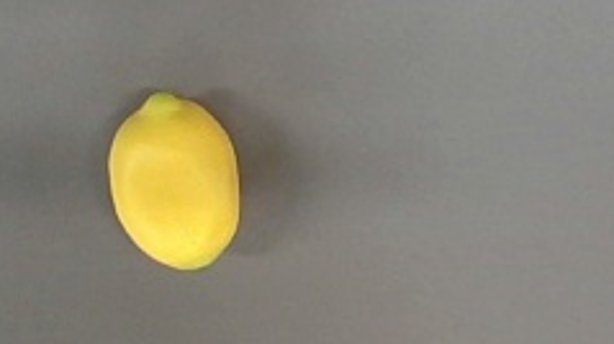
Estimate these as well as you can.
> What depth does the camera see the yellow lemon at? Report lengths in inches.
Around 18.7 inches.
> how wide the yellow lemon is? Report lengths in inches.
Just about 2.4 inches.
